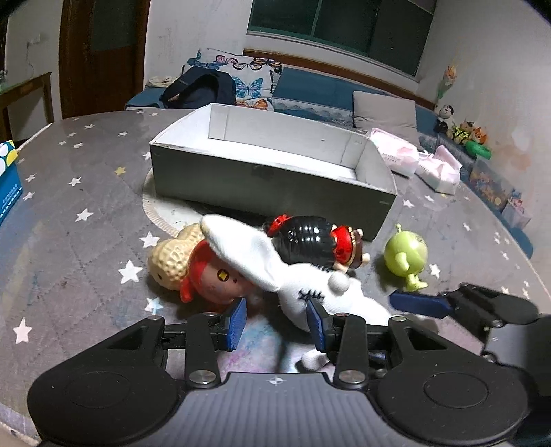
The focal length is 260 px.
Query: How far away from the viewer does pixel (x=155, y=142) sit in centimetres? Round it.
Result: 25
Query: Give me the depth of pixel (x=373, y=284). Give it in centimetres. Round it.
Result: 25
Query: Depth-wise, how much farther is pixel (x=397, y=110) than pixel (x=262, y=272) in centimetres? Round it.
Result: 159
